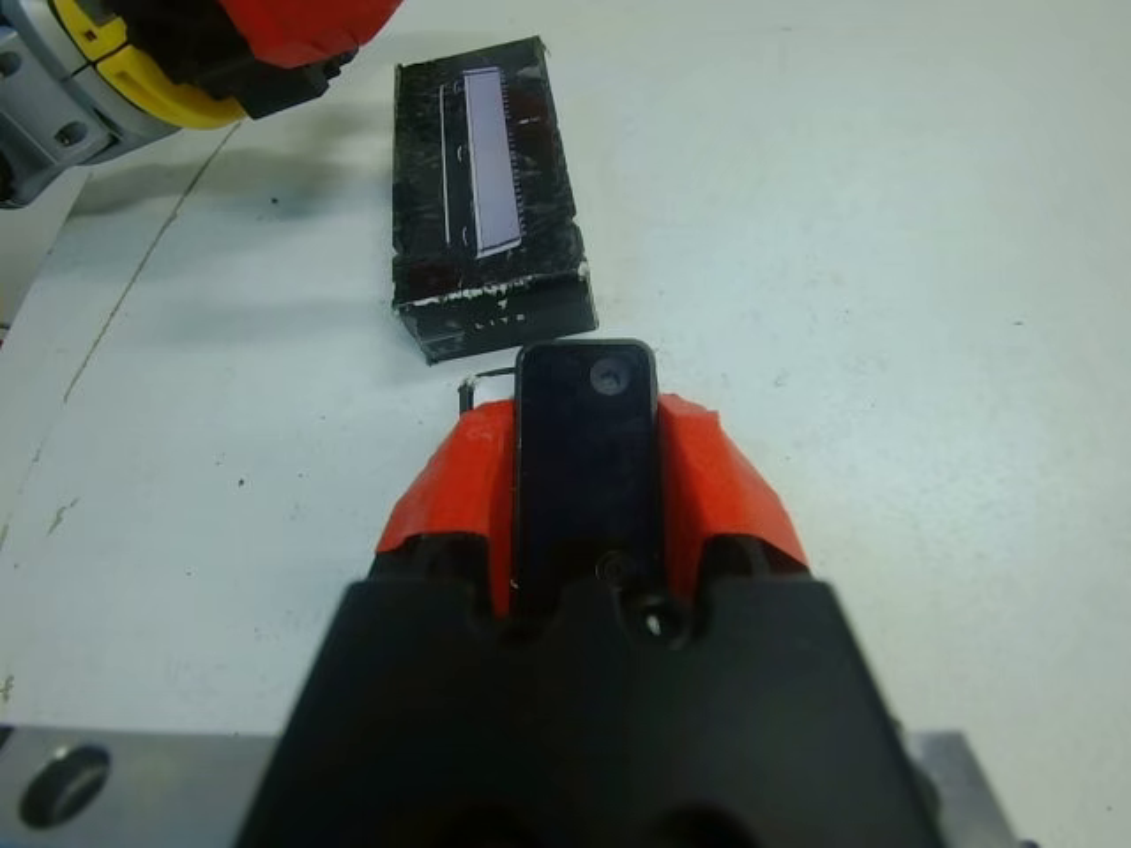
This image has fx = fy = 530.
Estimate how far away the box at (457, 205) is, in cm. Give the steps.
Real size ≈ 5.3 cm
Edges: (395, 218), (568, 183)
Size in pixels = sqrt((568 - 395)^2 + (218 - 183)^2) = 177 px
Distance = focal length * real size / size in pixels = 530 * 5.3 / 177 = 15.9 cm
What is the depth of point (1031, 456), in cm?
13.1
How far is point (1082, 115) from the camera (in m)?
0.173
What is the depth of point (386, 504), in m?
0.148
